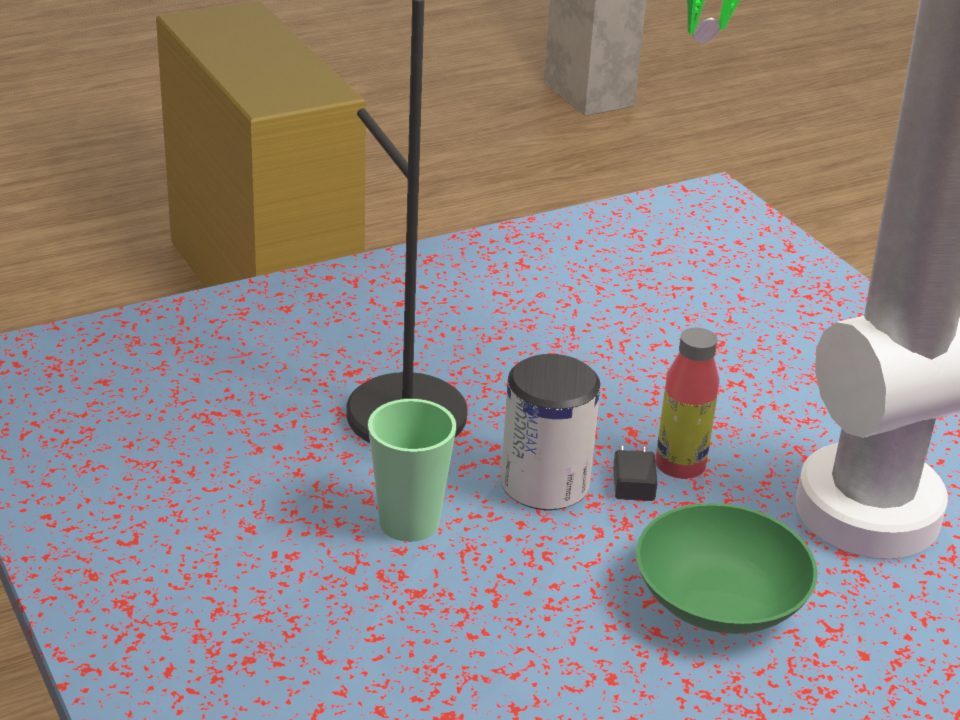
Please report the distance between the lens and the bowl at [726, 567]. 1.28m
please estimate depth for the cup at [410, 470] 1.24m
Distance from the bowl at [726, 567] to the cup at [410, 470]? 0.26m
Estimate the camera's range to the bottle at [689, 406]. 1.33m
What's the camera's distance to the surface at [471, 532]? 1.30m
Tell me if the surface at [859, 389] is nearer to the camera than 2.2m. yes
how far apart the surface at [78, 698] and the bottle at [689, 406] 0.53m
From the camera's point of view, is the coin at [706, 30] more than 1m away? yes
